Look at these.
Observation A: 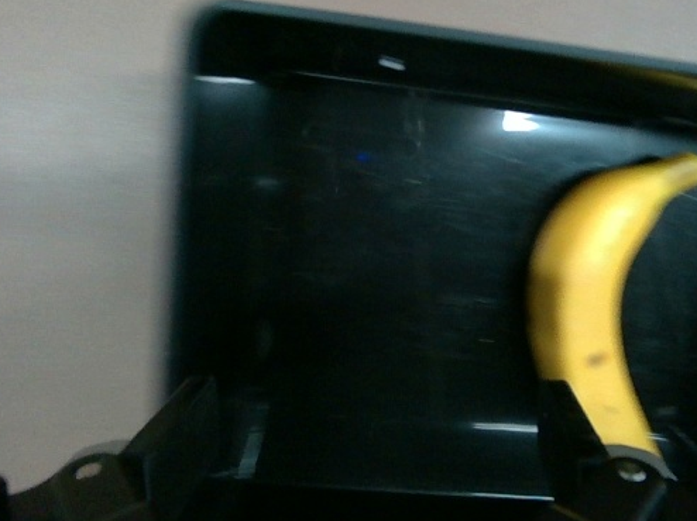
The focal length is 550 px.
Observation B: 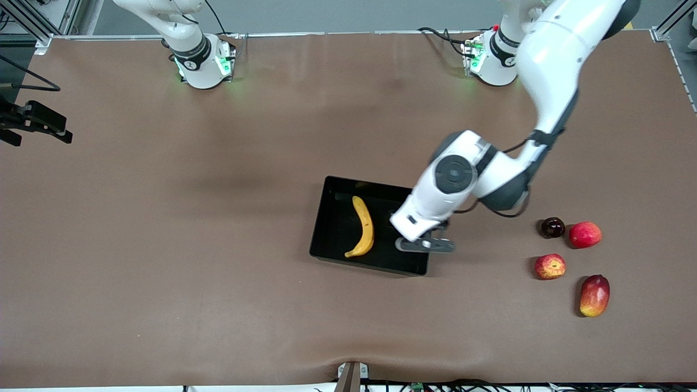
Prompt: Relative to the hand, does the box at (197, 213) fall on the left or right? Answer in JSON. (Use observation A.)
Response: {"result": "left"}

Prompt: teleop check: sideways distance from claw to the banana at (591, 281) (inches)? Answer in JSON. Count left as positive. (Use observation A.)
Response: {"left_in": -3.7}

